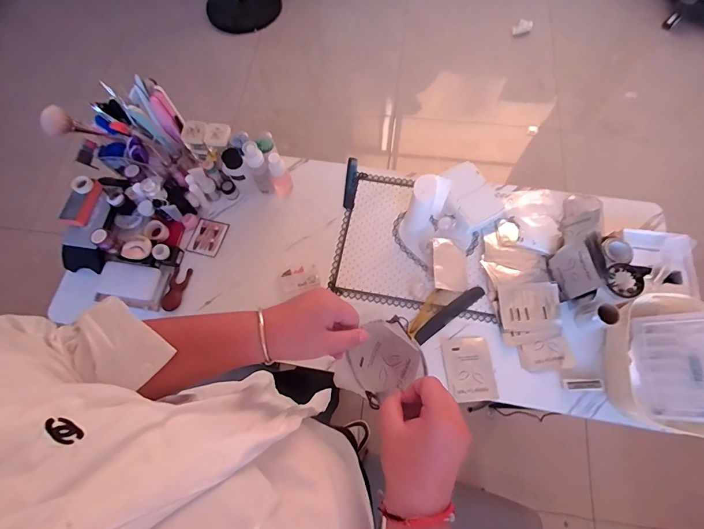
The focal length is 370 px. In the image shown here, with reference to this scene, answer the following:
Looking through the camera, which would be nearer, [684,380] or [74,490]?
[74,490]

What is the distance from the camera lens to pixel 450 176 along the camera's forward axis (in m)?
0.763

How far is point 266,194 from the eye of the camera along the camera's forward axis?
801mm

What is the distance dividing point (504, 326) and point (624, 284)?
0.200m

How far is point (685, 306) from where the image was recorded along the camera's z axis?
58.9 centimetres

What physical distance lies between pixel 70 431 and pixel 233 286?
1.726 feet

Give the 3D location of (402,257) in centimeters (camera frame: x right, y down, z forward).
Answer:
(10.2, -1.3, 74.5)

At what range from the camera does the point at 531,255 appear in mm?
715

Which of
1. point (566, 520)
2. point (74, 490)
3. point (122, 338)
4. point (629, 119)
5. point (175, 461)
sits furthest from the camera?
point (629, 119)

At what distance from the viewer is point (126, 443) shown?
22.6cm

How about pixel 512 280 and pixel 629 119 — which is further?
pixel 629 119

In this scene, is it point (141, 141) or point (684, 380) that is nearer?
point (684, 380)

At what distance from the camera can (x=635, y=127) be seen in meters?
2.175

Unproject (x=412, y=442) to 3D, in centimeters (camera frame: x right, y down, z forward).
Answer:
(5.8, 17.2, 35.5)

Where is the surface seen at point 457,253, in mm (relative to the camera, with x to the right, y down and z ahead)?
(209, -22, 729)

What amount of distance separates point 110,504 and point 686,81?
2924 mm

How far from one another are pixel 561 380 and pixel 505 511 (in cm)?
49.6

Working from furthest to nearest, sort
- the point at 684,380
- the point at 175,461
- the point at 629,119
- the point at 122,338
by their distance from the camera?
the point at 629,119 > the point at 684,380 > the point at 122,338 > the point at 175,461

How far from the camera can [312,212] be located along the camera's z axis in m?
0.790

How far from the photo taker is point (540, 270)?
2.335ft

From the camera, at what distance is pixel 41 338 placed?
0.359 metres

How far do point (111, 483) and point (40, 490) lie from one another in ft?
0.103

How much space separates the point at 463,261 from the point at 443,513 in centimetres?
47.3
